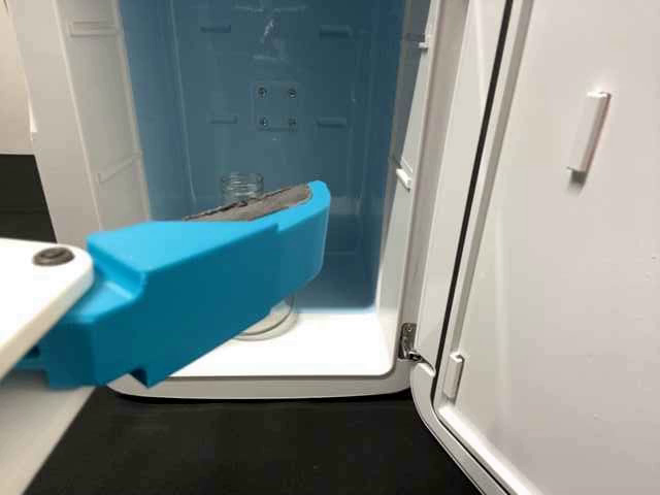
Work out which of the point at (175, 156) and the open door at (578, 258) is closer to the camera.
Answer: The open door at (578, 258).
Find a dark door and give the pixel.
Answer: Not found.
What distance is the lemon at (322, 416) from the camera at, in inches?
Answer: Lemon not found.
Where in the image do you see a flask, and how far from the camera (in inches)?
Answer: (242, 188), 14 inches
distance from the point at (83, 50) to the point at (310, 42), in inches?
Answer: 9 inches.
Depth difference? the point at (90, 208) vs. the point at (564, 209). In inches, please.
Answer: 3 inches.
